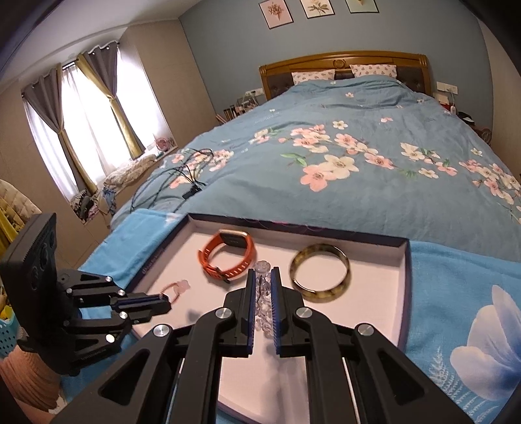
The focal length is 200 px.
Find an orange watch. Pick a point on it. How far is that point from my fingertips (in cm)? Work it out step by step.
Where the fingertips would meet: pixel (263, 281), depth ≈ 12.9 cm
Orange watch: pixel (236, 239), depth ≈ 23.8 cm
Forward = object depth − fingertip depth = 23.8 − 12.9 = 10.9 cm
Right of the fingertips ≈ -3.1 cm
Down from the fingertips ≈ -2.1 cm
Total distance = √(forward² + right² + down²) = √(10.9² + (-3.1)² + (-2.1)²) = 11.5 cm
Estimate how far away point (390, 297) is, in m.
0.15
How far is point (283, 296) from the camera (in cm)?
9.1
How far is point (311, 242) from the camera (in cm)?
21.1
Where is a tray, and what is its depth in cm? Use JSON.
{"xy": [263, 387], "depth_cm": 12.4}
